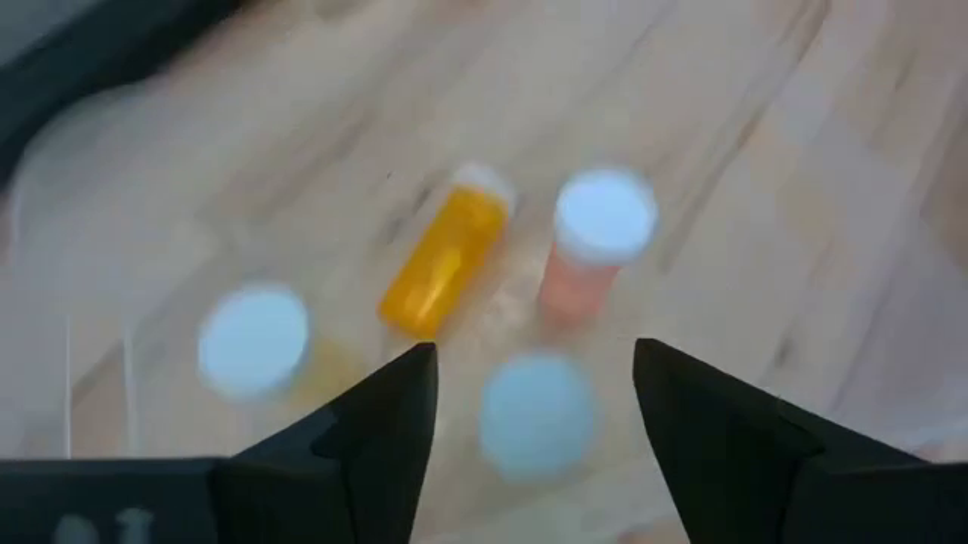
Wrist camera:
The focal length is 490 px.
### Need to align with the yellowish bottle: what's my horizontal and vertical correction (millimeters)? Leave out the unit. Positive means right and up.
(-19, 11)

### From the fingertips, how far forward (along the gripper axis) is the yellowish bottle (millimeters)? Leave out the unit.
73

